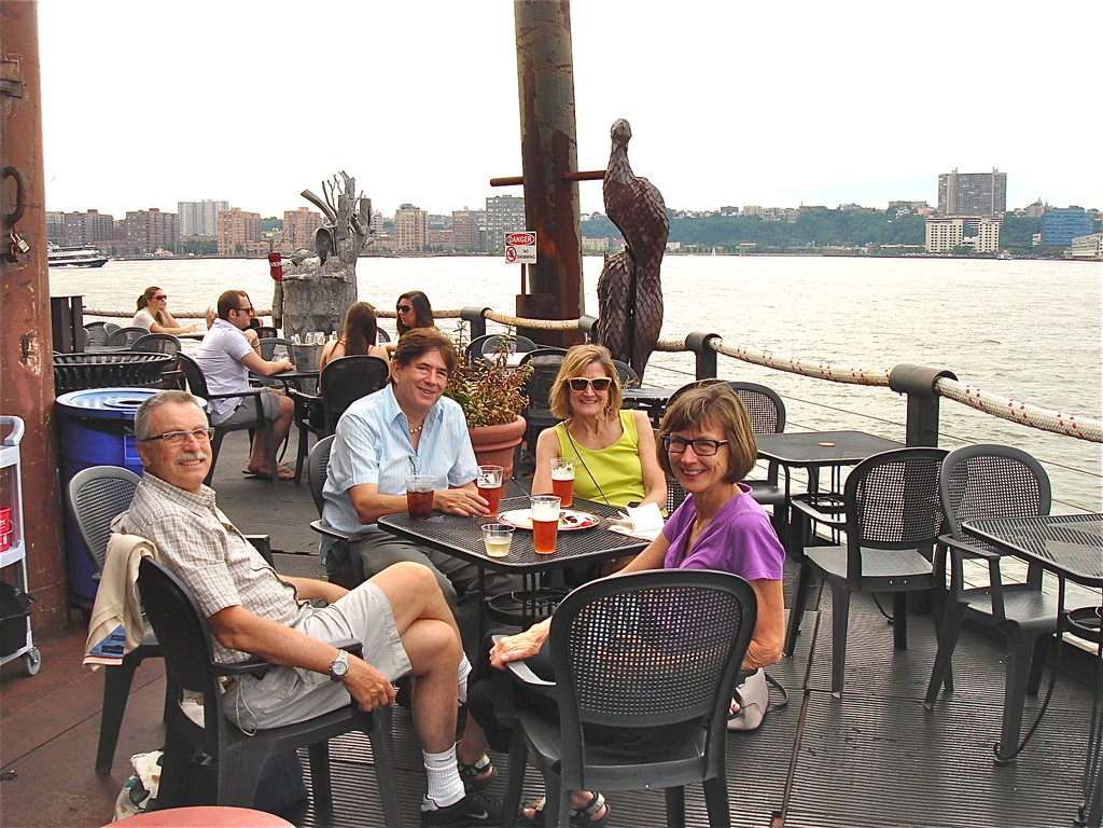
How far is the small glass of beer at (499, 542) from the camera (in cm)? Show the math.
Endpoints: (497, 522), (497, 558)
Real span ~ 10.1 cm
Span in pixels = 558 - 522 = 36 px
Focal length ~ 1070 px
Distance from the camera = focal length * real span / span in pixels = 1070 * 10.1 / 36 = 300.2 cm
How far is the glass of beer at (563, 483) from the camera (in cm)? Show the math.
Endpoints: (562, 457), (562, 508)
Real span ~ 16.5 cm
Span in pixels = 508 - 457 = 51 px
Distance from the camera = focal length * real span / span in pixels = 1070 * 16.5 / 51 = 346.2 cm
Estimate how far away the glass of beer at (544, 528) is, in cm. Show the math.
Endpoints: (544, 495), (546, 554)
Real span ~ 16.8 cm
Span in pixels = sqrt((546 - 544)**2 + (554 - 495)**2) = 59 px
Distance from the camera = focal length * real span / span in pixels = 1070 * 16.8 / 59 = 304.7 cm
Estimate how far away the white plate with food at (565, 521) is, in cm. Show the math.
Endpoints: (498, 518), (600, 521)
Real span ~ 32.2 cm
Span in pixels = sqrt((600 - 498)**2 + (521 - 518)**2) = 102 px
Distance from the camera = focal length * real span / span in pixels = 1070 * 32.2 / 102 = 337.8 cm
